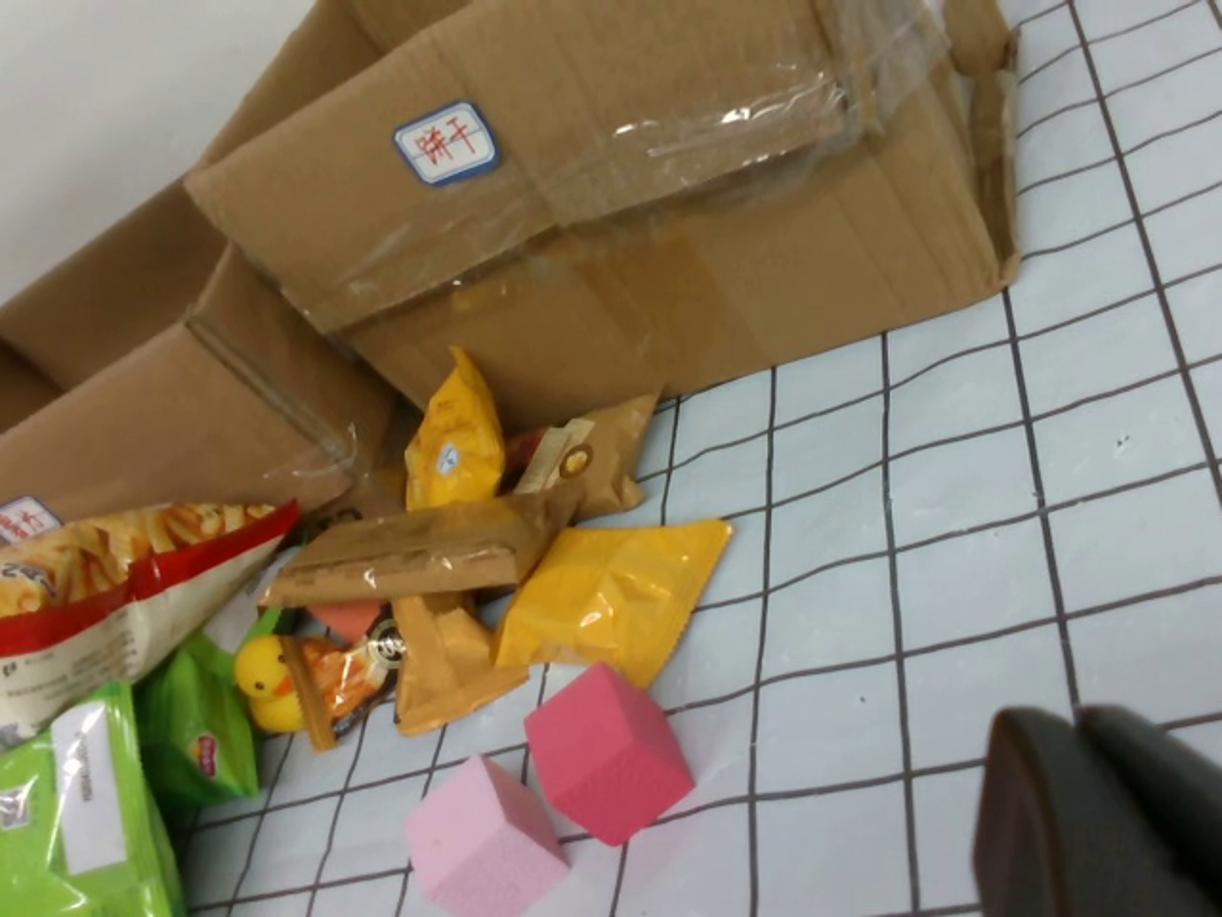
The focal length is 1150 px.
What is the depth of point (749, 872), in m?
0.344
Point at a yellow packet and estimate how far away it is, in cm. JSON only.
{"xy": [613, 593], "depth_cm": 41.4}
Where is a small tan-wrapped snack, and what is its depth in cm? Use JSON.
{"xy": [447, 677], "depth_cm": 45.3}
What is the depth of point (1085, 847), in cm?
8.6
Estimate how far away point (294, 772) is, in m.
0.501
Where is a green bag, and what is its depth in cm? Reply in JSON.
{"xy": [86, 851], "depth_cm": 42.6}
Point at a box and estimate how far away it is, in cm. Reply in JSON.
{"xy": [718, 190], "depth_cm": 40.5}
